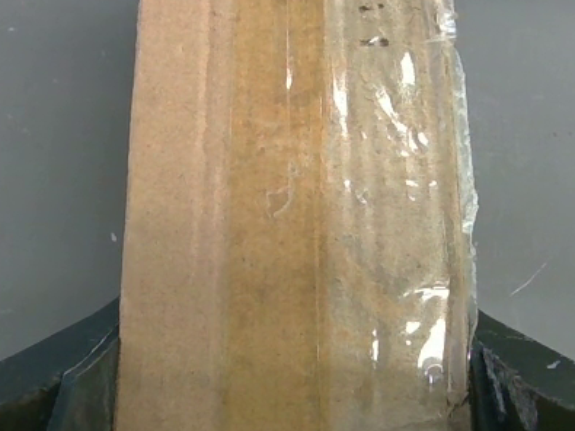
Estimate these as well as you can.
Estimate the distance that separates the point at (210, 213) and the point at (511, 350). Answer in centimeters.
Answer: roughly 5.5 cm
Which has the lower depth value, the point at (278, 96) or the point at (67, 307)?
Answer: the point at (278, 96)
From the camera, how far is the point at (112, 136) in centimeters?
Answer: roughly 28.8 cm
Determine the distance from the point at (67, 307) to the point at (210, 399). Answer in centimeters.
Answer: roughly 19.8 cm
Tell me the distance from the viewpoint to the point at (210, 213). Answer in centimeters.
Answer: roughly 10.0 cm
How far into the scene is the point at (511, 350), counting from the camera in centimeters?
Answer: roughly 9.1 cm
